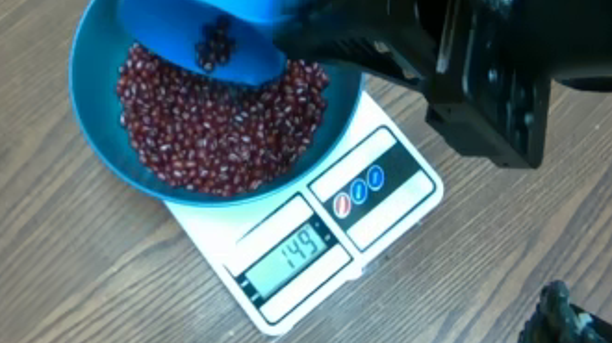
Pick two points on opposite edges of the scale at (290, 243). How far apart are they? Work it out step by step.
Real size: about 15.2 cm
Edges: (218, 273), (403, 134)
Apparent size = sqrt((403 - 218)^2 + (273 - 134)^2) = 231 px
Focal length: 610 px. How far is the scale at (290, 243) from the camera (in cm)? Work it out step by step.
Distance from the camera = focal length * real size / apparent size = 610 * 15.2 / 231 = 40.1 cm
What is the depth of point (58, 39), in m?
0.47
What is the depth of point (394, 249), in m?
0.40
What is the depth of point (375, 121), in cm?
40.6
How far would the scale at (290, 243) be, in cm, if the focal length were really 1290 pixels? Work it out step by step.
Distance from the camera = focal length * real size / apparent size = 1290 * 15.2 / 231 = 84.9 cm
